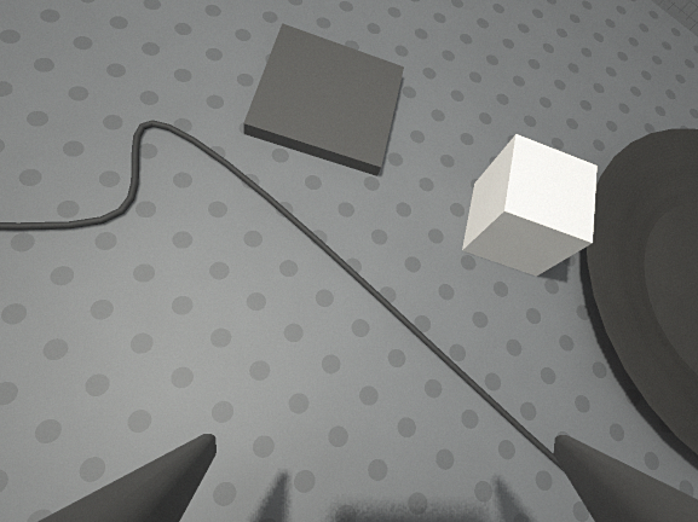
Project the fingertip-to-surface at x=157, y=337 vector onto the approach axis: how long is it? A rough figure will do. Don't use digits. Ten centimetres
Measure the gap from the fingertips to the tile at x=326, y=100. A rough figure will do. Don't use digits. Twenty-two centimetres
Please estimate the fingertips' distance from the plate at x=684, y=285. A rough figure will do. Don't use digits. Twenty-eight centimetres
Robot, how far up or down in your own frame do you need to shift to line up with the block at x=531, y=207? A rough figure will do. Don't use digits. Up by six centimetres
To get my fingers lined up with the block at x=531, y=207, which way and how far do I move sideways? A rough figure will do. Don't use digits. Right by eight centimetres
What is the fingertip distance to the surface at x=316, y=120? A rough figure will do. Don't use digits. Twenty centimetres
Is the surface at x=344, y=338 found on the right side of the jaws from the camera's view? No
